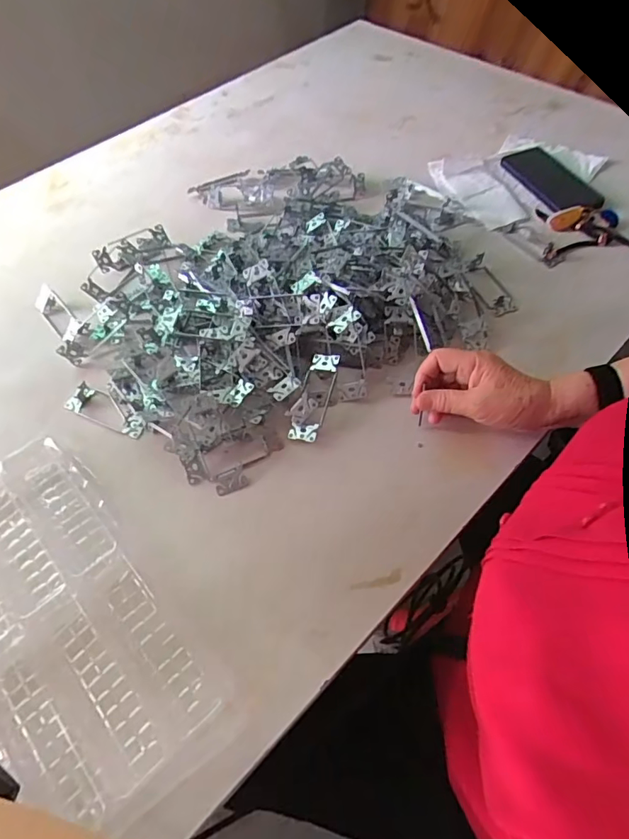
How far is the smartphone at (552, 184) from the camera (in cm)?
74.7
